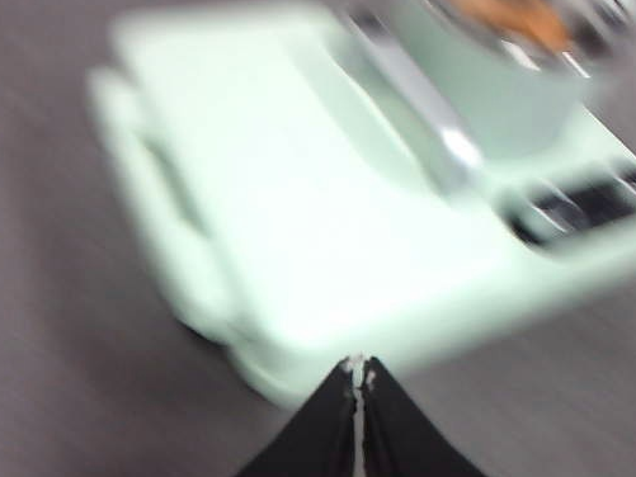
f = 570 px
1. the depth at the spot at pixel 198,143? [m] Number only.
0.347
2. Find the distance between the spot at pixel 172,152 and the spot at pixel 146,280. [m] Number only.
0.089
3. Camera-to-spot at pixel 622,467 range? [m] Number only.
0.340
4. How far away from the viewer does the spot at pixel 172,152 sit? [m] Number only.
0.352
